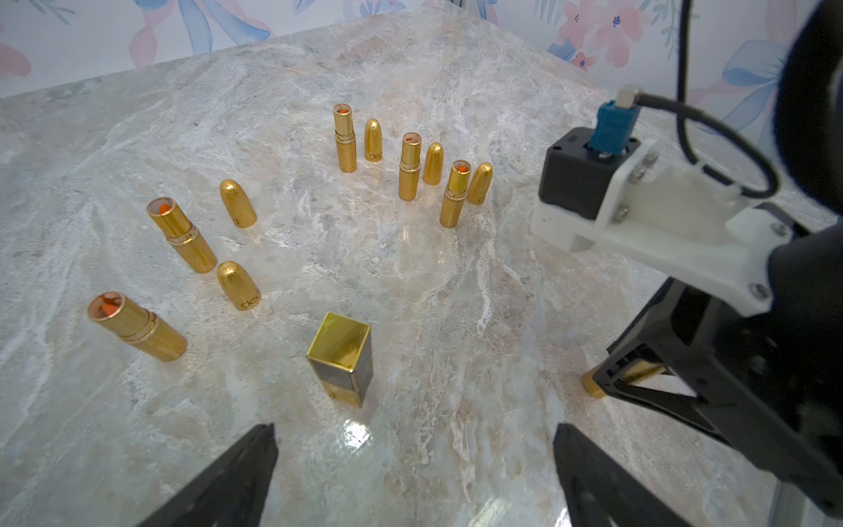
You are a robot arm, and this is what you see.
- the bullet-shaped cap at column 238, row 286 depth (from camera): 20 cm
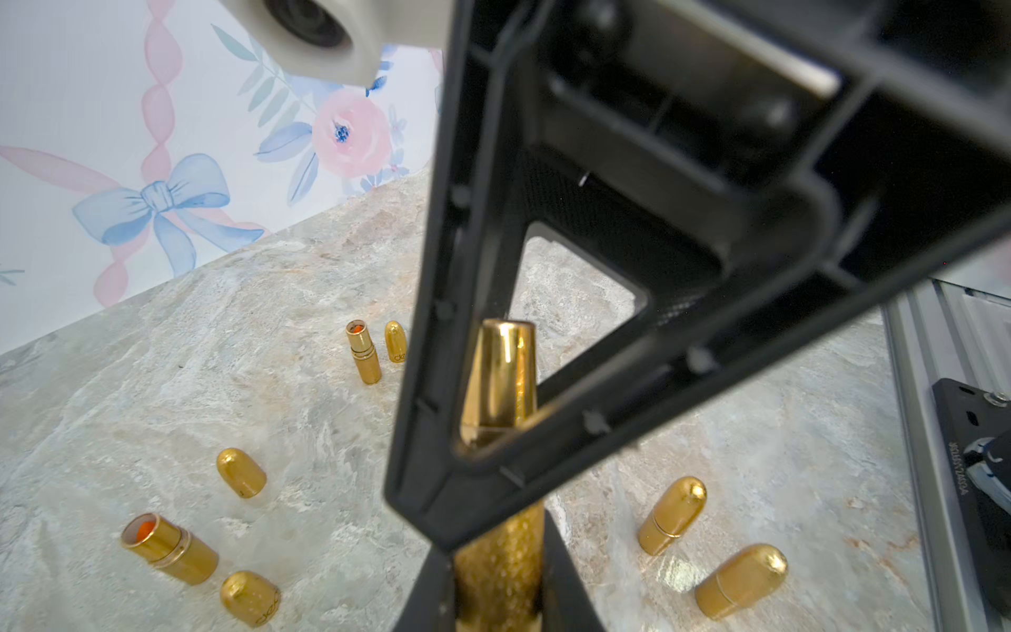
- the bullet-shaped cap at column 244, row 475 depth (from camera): 24 cm
